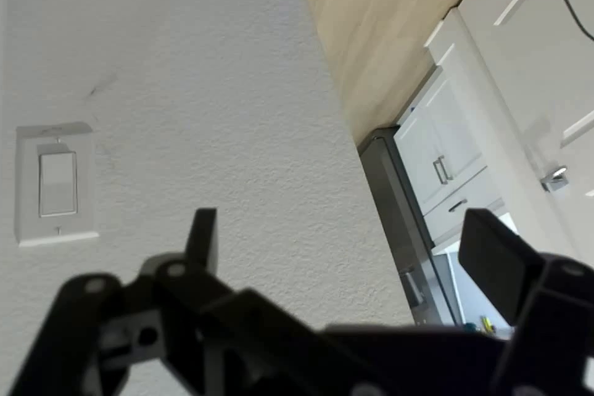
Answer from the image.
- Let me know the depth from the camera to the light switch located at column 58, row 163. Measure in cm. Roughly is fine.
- 44 centimeters
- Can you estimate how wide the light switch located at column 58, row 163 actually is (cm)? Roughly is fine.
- 3 centimeters
